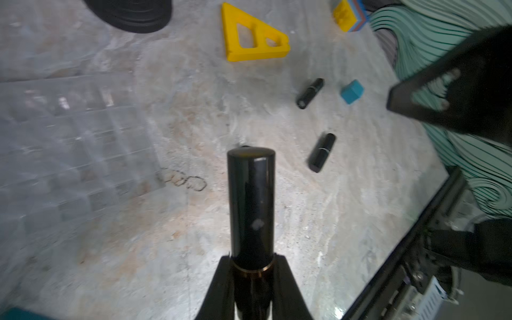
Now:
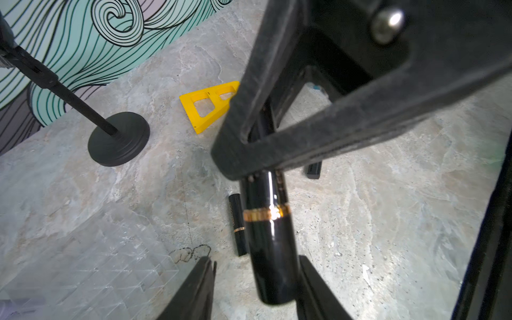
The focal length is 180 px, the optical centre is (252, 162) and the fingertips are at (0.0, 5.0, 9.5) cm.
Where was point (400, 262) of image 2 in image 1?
[342, 259]
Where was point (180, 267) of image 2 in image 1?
[169, 188]
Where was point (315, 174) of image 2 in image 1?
[317, 168]
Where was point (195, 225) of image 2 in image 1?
[196, 154]
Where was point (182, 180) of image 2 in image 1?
[195, 100]
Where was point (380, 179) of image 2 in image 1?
[353, 196]
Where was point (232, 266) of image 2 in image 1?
[222, 211]
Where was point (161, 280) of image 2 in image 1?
[142, 191]
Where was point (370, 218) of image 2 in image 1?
[337, 220]
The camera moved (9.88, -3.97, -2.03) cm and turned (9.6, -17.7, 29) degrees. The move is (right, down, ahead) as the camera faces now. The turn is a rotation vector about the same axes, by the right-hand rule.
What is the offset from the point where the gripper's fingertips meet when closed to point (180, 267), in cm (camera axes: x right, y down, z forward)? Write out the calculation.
In image 1: (169, 188)
Lens distortion: small
Corrected for the turn = (169, 188) rotated by (-9.6, 17.7, -29) degrees = (254, 239)
Shift in x = 254 − 180 = 74 px
Pixels from centre = 254 − 252 = 2 px
Depth = (focal length × move right − pixels from centre × move ahead) ÷ shift = (180 × 9.88 − 2 × (-2.03)) ÷ 74 = (1778.4 − (-4.06)) ÷ 74 = 1782.46 ÷ 74 = 24.1 cm
Right of the camera ≈ -9.6 cm
Down from the camera ≈ 13.1 cm
From the fingertips = (right, down, depth) − fingertips = (-9.6, 13.1, 24.1) − (0.0, 5.0, 9.5) = (-9.6, 8.1, 14.6) cm
Would the fingertips close on that exact spot? no
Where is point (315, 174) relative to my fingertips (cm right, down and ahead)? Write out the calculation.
In image 1: (317, 168)
Lens distortion: small
Corrected for the turn = (317, 168) rotated by (-9.6, 17.7, -29) degrees = (390, 147)
Shift in x = 390 − 315 = 75 px
Pixels from centre = 390 − 252 = 138 px
Depth = (focal length × move right − pixels from centre × move ahead) ÷ shift = (180 × 9.88 − 138 × (-2.03)) ÷ 75 = (1778.4 − (-280.14)) ÷ 75 = 2058.54 ÷ 75 = 27.4 cm
Right of the camera = (x − centre x) × depth ÷ focal length = (315 − 252) × 27.4 ÷ 180 = 9.6 cm
Down from the camera = (y − centre y) × depth ÷ focal length = (174 − 162) × 27.4 ÷ 180 = 1.8 cm
From the fingertips = (right, down, depth) − fingertips = (9.6, 1.8, 27.4) − (0.0, 5.0, 9.5) = (9.6, -3.2, 17.9) cm
Would the fingertips close on that exact spot? no
